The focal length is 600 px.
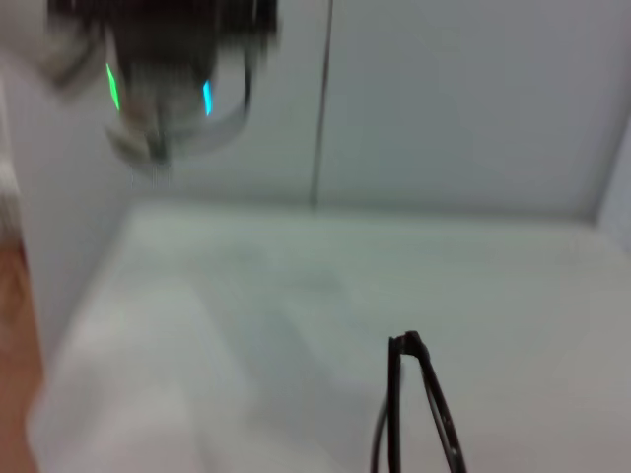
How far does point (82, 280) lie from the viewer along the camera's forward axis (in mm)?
773

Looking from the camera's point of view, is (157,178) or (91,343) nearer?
(91,343)

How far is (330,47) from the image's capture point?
0.71 metres

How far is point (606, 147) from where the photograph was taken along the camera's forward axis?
77.6 centimetres

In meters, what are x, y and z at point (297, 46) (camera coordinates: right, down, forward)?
(-0.029, -0.225, 0.703)

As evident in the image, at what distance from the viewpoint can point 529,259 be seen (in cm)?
65.6

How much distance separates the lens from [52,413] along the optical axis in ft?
1.24

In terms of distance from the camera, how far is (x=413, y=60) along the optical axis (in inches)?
28.72

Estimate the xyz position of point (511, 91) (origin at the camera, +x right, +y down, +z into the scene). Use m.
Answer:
(0.240, -0.187, 0.765)

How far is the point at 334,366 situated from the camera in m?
0.46

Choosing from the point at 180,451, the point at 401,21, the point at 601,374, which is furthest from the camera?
the point at 401,21

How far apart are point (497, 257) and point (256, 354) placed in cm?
31.5

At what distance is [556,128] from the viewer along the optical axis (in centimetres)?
80.1

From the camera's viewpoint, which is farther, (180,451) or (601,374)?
(601,374)

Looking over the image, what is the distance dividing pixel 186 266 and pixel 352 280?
0.506 feet

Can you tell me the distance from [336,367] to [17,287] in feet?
4.19

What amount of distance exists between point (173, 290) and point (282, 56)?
0.33 meters

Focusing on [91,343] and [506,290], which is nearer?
[91,343]

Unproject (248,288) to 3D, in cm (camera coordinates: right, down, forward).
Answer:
(-6.5, 4.5, 52.9)

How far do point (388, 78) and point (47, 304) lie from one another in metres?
0.53

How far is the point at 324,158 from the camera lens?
0.78 meters

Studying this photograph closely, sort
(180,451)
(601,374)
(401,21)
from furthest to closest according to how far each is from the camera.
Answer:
(401,21) → (601,374) → (180,451)

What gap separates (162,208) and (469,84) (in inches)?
16.07
